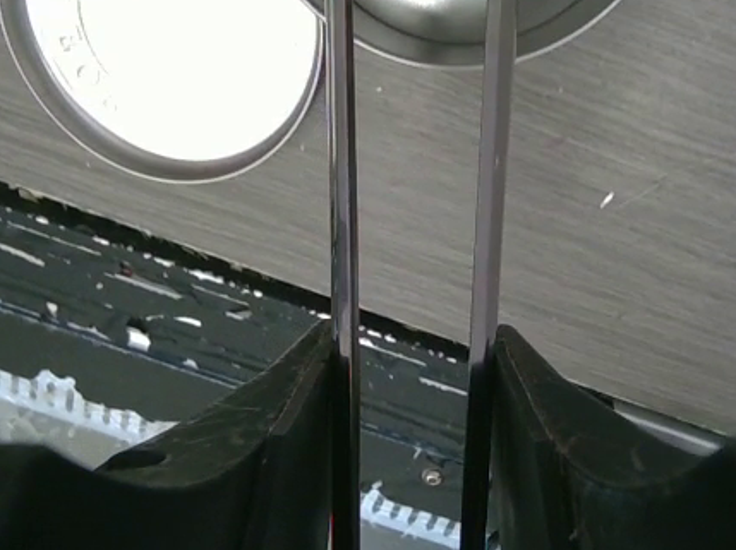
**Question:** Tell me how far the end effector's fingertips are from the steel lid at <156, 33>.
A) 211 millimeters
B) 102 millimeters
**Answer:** A

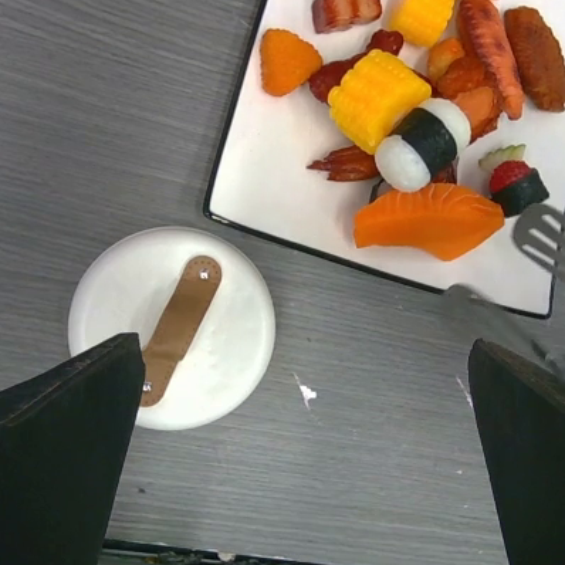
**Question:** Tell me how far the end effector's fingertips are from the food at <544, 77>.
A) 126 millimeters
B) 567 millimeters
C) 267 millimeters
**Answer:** C

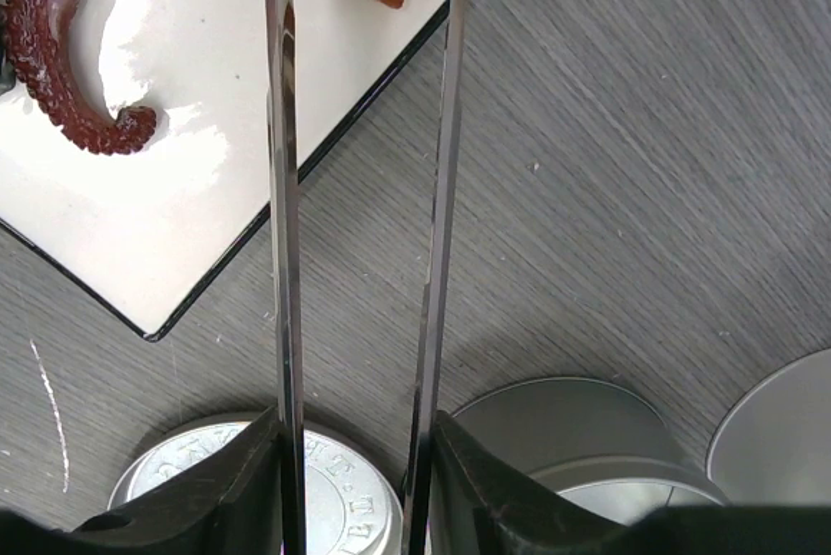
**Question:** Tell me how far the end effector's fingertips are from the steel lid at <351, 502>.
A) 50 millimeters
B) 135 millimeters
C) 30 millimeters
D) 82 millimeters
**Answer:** B

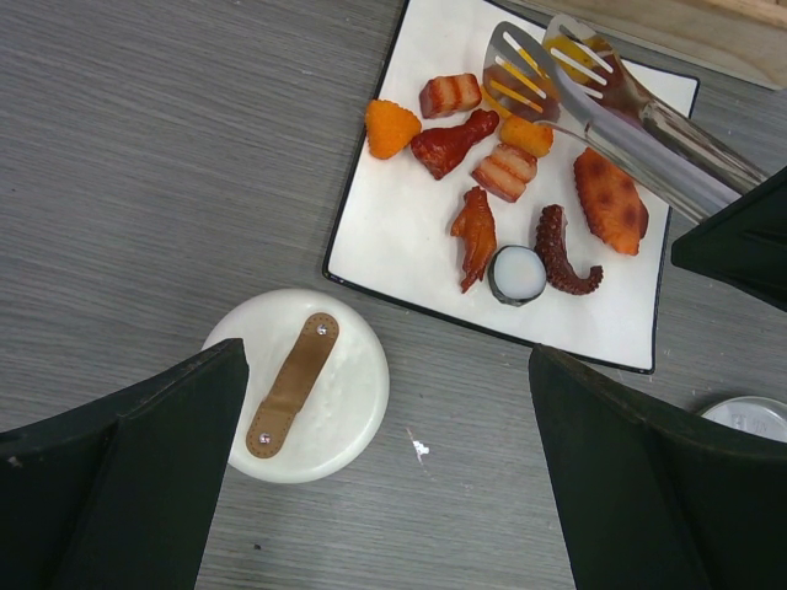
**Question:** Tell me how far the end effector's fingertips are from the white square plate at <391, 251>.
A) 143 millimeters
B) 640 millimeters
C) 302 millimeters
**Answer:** A

